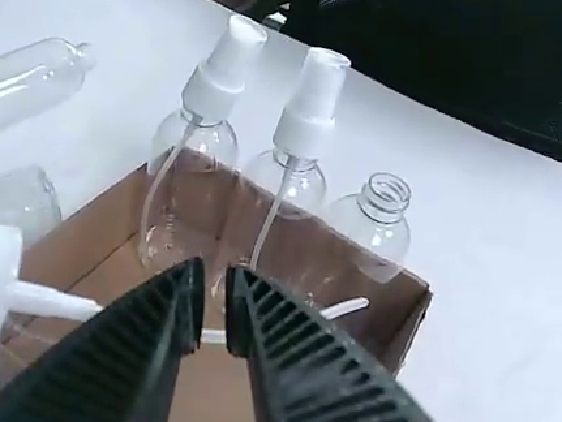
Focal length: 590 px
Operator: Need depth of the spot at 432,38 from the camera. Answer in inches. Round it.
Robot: 24 inches
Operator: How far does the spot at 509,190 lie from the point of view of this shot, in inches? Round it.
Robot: 18 inches
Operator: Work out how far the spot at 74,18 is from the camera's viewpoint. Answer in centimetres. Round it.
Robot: 48 centimetres
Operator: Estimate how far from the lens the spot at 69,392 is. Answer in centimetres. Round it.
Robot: 9 centimetres
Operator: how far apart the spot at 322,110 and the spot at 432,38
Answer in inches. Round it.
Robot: 17 inches
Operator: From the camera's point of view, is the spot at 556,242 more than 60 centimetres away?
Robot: no
